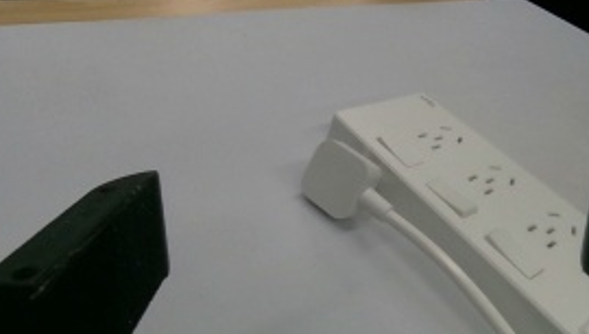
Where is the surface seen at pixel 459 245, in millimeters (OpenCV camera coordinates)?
(84, 40, 236)

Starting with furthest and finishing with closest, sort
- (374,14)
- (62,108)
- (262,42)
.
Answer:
1. (374,14)
2. (262,42)
3. (62,108)

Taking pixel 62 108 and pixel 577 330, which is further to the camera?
pixel 62 108

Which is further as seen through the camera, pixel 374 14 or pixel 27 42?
pixel 374 14

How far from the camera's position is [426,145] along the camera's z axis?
290 millimetres

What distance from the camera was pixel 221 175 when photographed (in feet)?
0.891

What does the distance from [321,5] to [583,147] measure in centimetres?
30.9

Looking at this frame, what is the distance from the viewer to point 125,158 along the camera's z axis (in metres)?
0.270

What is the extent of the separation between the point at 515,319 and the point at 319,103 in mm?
198

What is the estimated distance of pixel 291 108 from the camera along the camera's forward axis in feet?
1.112

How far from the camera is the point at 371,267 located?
0.238 m

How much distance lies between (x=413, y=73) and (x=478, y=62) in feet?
0.316

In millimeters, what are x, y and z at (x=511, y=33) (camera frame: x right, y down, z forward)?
(263, -162, 554)

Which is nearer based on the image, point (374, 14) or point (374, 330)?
point (374, 330)

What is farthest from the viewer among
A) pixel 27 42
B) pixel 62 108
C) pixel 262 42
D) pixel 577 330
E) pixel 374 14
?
pixel 374 14

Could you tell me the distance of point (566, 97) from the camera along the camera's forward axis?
0.440m

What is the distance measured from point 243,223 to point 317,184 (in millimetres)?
45

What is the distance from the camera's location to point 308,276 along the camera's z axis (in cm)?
22.8

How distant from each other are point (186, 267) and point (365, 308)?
8.5 cm

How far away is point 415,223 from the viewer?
0.259 metres

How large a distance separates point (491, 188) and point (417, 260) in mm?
65

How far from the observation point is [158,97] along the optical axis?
0.321 metres

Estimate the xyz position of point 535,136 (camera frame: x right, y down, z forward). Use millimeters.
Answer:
(195, -25, 369)
